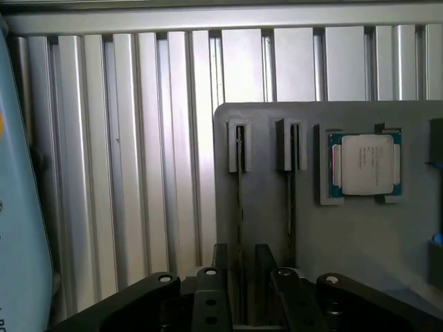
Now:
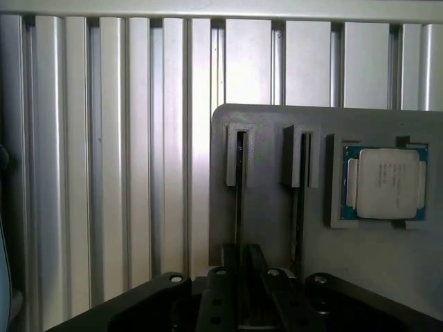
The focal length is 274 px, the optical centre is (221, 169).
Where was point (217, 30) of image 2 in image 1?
[214, 40]
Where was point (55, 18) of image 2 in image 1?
[74, 37]
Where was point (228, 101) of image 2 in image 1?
[227, 100]
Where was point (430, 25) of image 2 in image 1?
[399, 26]
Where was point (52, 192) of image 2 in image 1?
[79, 187]
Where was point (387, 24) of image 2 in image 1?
[361, 27]
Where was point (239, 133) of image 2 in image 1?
[237, 127]
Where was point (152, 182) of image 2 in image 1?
[165, 176]
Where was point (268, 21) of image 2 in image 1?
[258, 30]
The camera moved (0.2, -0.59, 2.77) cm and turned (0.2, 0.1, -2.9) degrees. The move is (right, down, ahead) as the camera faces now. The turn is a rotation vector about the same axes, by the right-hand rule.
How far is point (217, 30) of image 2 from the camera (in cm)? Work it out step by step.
Match in image 1: (214, 40)
Lens distortion: small
Without the rotation = (214, 40) rotated by (-0.2, -0.1, 2.9) degrees = (220, 41)
Shift in y = 41 − 30 = 11 px
Pixels from centre = 41 − 169 = -128 px
Depth = (focal length × move down − pixels from centre × move ahead) ÷ shift = (274 × (-0.59) − (-128) × 2.77) ÷ 11 = (-161.66 − (-354.56)) ÷ 11 = 192.9 ÷ 11 = 17.5 cm
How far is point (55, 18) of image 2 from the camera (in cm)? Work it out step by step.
Match in image 1: (74, 37)
Lens distortion: small
Without the rotation = (74, 37) rotated by (-0.2, -0.1, 2.9) degrees = (80, 31)
Shift in x = 80 − 55 = 25 px
Pixels from centre = 80 − 221 = -141 px
Depth = (focal length × move right − pixels from centre × move ahead) ÷ shift = (274 × 0.2 − (-141) × 2.77) ÷ 25 = (54.8 − (-390.57)) ÷ 25 = 445.37 ÷ 25 = 17.8 cm
